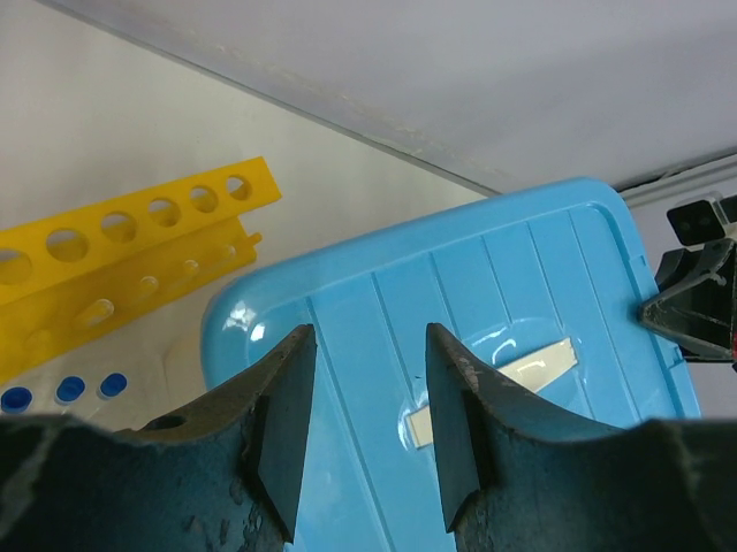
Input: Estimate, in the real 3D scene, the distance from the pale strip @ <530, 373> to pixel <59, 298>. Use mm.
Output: 338 mm
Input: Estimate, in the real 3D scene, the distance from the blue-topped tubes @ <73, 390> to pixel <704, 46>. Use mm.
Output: 696 mm
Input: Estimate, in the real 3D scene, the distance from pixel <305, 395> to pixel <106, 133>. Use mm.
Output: 367 mm
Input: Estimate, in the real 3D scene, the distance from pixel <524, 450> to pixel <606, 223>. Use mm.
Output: 348 mm
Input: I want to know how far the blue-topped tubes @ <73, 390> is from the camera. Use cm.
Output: 26.6 cm
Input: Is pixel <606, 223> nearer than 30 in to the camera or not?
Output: yes
